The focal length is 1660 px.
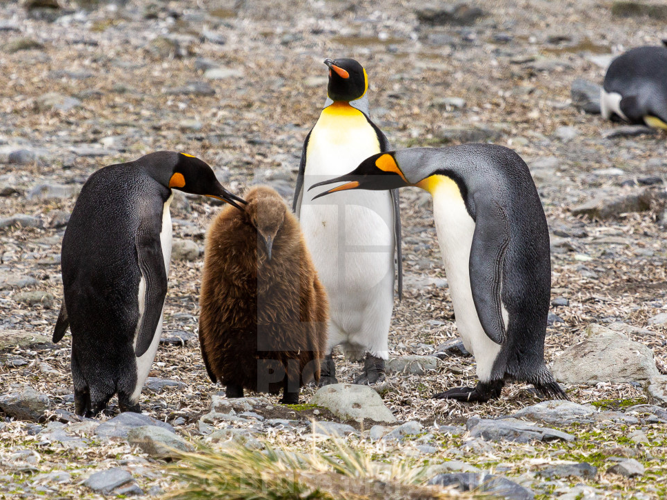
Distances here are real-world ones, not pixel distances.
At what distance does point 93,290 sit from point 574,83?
15.3 meters

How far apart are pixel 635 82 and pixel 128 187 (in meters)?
13.8

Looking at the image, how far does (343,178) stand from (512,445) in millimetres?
2389

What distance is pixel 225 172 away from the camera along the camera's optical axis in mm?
14631

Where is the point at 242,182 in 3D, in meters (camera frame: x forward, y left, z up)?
(14.32, 0.79, 0.58)

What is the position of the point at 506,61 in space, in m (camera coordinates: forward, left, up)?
(24.52, -2.56, 2.80)

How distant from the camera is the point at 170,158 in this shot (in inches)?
287

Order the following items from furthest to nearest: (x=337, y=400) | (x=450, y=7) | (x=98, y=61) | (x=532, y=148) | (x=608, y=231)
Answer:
(x=450, y=7) > (x=98, y=61) > (x=532, y=148) > (x=608, y=231) > (x=337, y=400)

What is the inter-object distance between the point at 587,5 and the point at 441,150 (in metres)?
26.2

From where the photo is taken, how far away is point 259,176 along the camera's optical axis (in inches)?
576

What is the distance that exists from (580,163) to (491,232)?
10.0 meters

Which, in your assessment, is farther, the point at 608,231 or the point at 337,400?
the point at 608,231

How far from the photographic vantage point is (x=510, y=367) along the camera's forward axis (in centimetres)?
725

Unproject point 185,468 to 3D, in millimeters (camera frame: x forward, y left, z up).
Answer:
(4596, 411, -606)

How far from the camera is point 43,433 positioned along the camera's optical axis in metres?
5.92

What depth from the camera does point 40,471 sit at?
202 inches

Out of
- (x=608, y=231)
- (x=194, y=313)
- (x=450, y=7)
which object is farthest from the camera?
(x=450, y=7)

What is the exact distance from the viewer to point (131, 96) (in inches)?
750

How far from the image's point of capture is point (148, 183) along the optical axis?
284 inches

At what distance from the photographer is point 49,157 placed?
1489 centimetres

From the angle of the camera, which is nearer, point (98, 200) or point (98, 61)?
point (98, 200)

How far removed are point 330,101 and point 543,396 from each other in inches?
109

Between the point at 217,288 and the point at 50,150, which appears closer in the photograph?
the point at 217,288
